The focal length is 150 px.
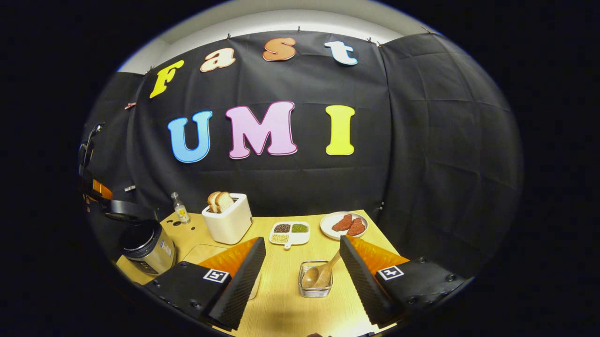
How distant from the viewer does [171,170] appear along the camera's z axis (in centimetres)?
67.0

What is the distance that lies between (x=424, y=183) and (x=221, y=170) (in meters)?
1.151

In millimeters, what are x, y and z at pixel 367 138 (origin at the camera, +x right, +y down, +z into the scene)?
(411, -237, 840)

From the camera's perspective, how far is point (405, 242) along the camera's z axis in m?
0.713

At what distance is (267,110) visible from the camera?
708 millimetres

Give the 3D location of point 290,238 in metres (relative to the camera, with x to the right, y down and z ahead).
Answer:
(-0.040, 0.288, 0.532)

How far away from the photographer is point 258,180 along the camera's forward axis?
0.786 m

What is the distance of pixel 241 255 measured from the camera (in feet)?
0.320

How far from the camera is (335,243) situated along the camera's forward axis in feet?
1.608

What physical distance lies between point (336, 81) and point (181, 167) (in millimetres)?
1094

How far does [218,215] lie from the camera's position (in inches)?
17.74

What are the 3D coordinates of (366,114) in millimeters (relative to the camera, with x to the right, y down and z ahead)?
(406, -404, 809)

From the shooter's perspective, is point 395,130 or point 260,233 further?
point 395,130

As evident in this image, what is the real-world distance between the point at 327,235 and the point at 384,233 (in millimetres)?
681

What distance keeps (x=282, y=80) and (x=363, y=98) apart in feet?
1.674

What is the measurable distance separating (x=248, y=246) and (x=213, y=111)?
32.04 inches

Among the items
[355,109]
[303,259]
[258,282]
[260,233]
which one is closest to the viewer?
[258,282]

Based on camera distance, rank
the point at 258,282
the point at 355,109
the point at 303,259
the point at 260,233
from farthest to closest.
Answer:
the point at 355,109, the point at 260,233, the point at 303,259, the point at 258,282

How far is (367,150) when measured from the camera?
0.855 m

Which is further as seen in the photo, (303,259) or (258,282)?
(303,259)

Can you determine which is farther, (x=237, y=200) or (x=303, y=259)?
(x=237, y=200)

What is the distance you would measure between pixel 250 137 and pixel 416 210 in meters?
1.071

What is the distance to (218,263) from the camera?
3.10 inches
